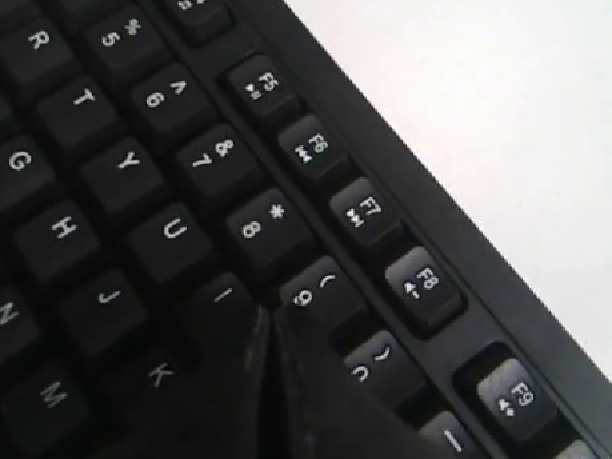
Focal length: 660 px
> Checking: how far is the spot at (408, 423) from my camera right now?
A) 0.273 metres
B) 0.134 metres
B
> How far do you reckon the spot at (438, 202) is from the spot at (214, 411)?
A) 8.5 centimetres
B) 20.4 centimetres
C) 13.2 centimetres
A
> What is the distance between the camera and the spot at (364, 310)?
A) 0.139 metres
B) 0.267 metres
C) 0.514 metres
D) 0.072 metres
A
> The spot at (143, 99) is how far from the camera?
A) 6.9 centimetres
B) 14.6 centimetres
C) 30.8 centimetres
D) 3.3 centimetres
B
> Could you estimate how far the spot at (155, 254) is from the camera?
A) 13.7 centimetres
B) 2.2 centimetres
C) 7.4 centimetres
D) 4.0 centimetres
A
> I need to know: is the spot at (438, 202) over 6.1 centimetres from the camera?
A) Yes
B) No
A
